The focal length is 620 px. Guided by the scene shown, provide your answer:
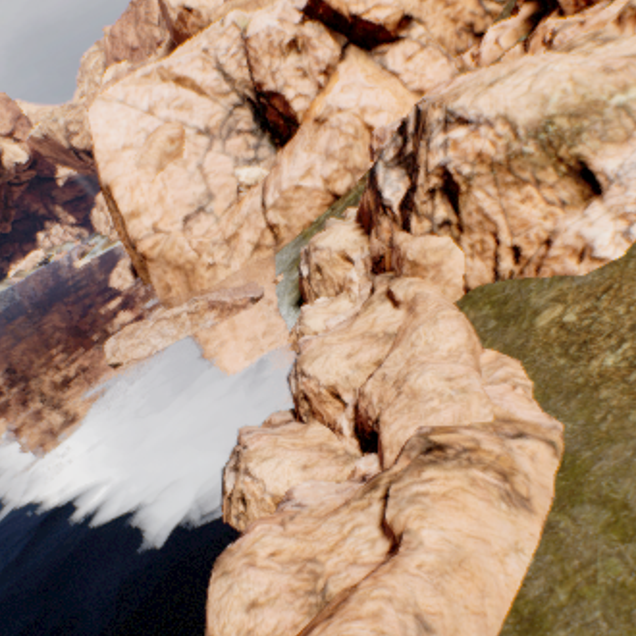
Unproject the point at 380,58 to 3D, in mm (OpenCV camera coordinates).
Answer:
(5578, -23796, 60375)

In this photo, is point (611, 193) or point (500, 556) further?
point (611, 193)

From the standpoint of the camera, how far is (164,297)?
60.7 meters

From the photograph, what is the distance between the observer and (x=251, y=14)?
220 feet

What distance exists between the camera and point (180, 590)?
67.5 ft

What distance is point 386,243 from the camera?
30.2 m

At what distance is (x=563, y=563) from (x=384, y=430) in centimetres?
654

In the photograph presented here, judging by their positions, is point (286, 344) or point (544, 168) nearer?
point (544, 168)

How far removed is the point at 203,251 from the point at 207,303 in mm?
13795

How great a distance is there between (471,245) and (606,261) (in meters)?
5.95

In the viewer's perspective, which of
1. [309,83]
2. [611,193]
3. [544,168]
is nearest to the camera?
[611,193]

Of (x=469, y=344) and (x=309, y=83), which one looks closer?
(x=469, y=344)

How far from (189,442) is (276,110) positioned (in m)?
41.8

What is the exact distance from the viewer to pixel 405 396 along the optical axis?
1926 cm

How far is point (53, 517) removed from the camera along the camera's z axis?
96.5ft

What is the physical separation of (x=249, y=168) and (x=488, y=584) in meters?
57.1

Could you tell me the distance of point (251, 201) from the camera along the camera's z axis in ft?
197

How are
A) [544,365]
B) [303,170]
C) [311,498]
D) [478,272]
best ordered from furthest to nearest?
[303,170]
[478,272]
[544,365]
[311,498]

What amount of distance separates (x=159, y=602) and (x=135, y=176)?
166ft

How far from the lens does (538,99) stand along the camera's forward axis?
24933 mm

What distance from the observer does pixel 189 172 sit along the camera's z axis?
64.7m

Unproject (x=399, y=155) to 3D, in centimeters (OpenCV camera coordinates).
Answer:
(386, -777, 3116)

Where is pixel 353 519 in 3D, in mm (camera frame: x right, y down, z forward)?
(855, 5030, 14988)
